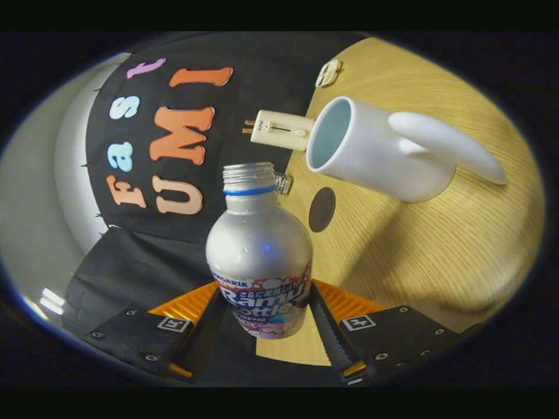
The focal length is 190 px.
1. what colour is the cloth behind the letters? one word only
black
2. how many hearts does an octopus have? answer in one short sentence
an octopus has three hearts.
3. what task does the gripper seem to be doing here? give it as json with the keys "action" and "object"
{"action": "holding or grasping", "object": "bottle"}
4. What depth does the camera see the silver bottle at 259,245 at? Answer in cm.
9.4 cm
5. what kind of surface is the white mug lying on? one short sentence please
it's lying on a light wood-grain tabletop.
